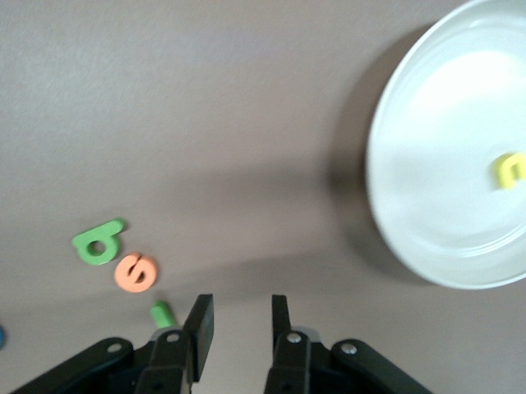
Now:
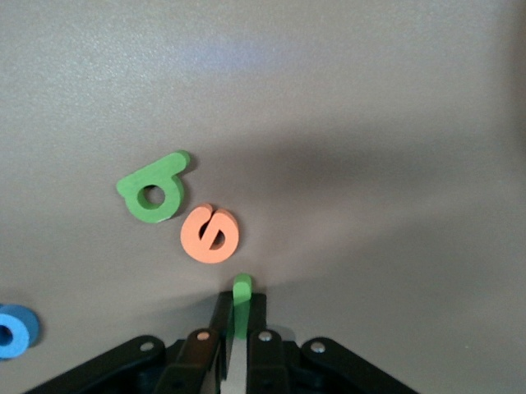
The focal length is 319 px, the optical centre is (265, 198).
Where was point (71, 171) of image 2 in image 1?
[39, 228]
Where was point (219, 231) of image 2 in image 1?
[142, 271]
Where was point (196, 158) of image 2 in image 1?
[129, 222]
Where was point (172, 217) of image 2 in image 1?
[110, 261]
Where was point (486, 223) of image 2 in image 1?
[320, 270]
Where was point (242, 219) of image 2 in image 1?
[159, 263]
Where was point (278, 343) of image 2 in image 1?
on the gripper
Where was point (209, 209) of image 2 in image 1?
[136, 257]
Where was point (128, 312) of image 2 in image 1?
[74, 326]
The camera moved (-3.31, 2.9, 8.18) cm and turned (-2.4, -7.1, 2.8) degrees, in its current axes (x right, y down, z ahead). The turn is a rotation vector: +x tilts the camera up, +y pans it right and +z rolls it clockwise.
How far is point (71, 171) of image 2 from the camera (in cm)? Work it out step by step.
Match in image 1: (39, 228)
Lens distortion: small
Without the rotation = (39, 228) rotated by (2.4, 7.1, -2.8) degrees = (96, 222)
Shift in y = 222 - 171 = 51 px
Pixels from centre = 222 - 198 = 24 px
Depth = (focal length * move down - pixels from centre * move ahead) / shift = (319 * 2.9 - 24 * 8.18) / 51 = (925.1 - 196.32) / 51 = 728.78 / 51 = 14.3 cm
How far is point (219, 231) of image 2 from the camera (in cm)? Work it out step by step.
Match in image 1: (142, 271)
Lens distortion: small
Without the rotation = (142, 271) rotated by (2.4, 7.1, -2.8) degrees = (190, 259)
Shift in x = 190 - 219 = -29 px
Pixels from centre = 190 - 265 = -75 px
Depth = (focal length * move right - pixels from centre * move ahead) / shift = (319 * (-3.31) - (-75) * 8.18) / (-29) = (-1055.89 - (-613.5)) / (-29) = -442.39 / (-29) = 15.3 cm
